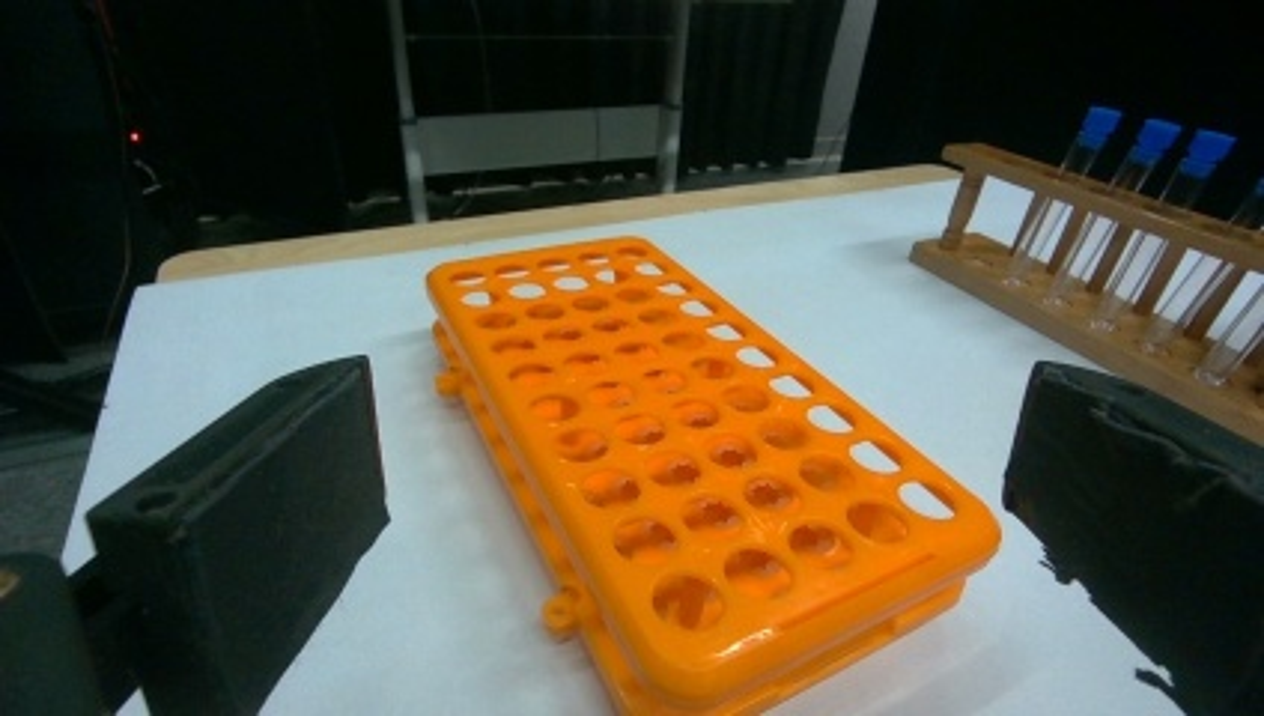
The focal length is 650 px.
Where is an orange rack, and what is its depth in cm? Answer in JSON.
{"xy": [755, 535], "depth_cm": 18.8}
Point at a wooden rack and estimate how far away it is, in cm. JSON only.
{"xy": [964, 258], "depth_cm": 45.6}
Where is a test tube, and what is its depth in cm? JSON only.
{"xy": [1098, 126], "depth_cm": 36.8}
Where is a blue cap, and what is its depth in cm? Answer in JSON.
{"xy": [1208, 144], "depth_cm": 32.5}
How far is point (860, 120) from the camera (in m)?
1.608
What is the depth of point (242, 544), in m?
0.061
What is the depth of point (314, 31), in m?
1.388
